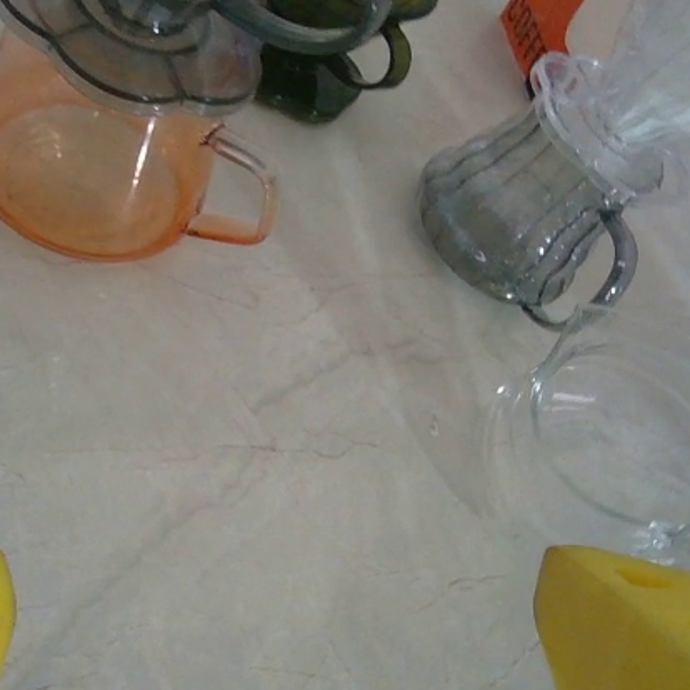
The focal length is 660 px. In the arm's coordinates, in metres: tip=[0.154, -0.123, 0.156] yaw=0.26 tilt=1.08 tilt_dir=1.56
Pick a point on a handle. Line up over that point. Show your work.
Handle: pixel (205, 225)
Where the gripper would land: (66, 670)
Offset right in the image: about 0.025 m
Offset up in the image: about 0.169 m
Image right, in the arm's axes = (cos(yaw), sin(yaw)) = (cos(0.26), sin(0.26)) = (0.966, 0.257)
Image up, in the arm's axes = (-sin(yaw), cos(yaw)) = (-0.257, 0.966)
Move = offset right * image right + offset up * image up = 0.025 * (0.966, 0.257) + 0.169 * (-0.257, 0.966) = (-0.019, 0.170) m
Goal = tip + move = (0.154, -0.123) + (-0.019, 0.170) = (0.135, 0.047) m
Distance to move = sqrt((-0.019)^2 + 0.170^2) = 0.171 m
Lined up to begin with (within 0.02 m)? 0.171 >= 0.02, so no
